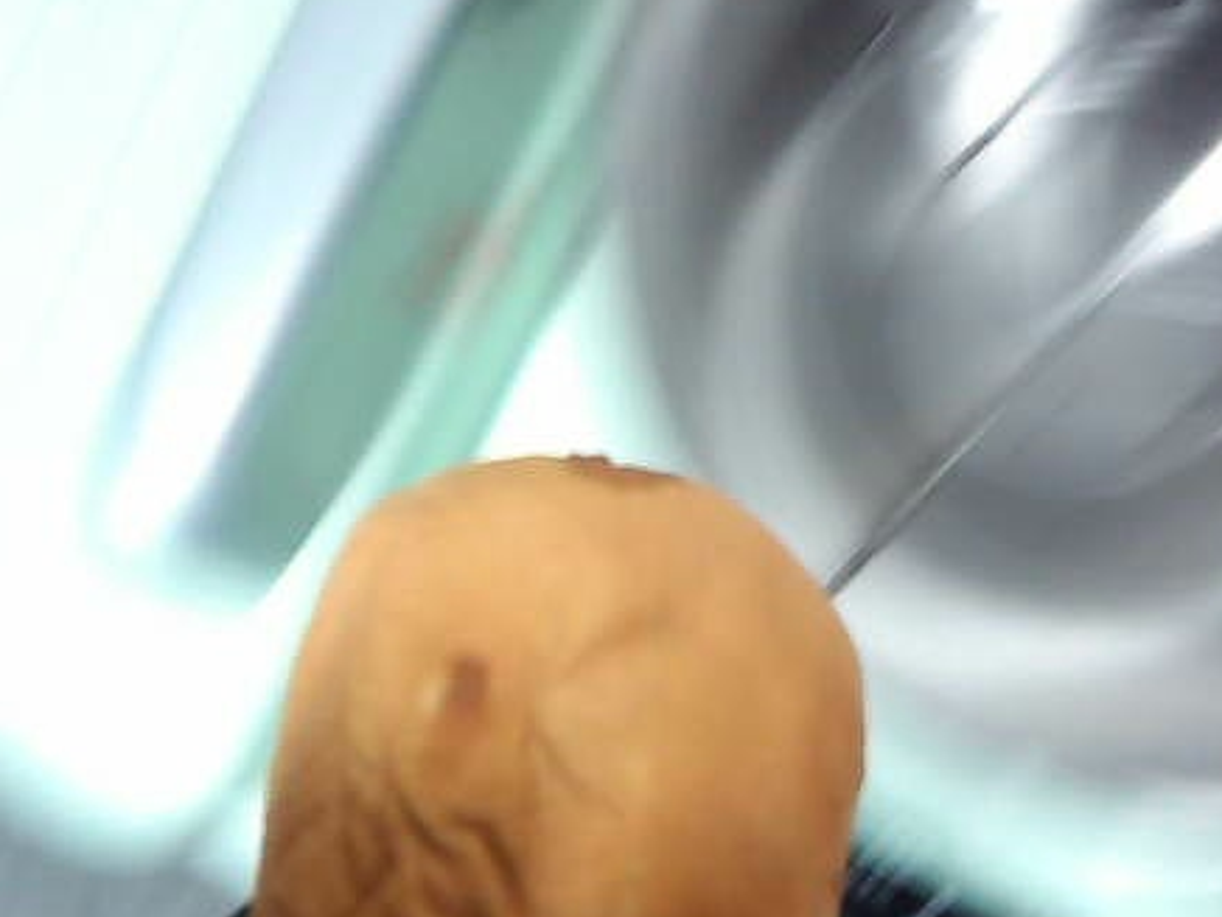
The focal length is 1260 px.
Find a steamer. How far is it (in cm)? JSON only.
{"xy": [1052, 360], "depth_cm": 22.5}
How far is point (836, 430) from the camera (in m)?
0.231
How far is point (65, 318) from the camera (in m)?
0.228
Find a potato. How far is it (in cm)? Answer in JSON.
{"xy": [556, 890], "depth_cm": 8.3}
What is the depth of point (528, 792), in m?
0.084
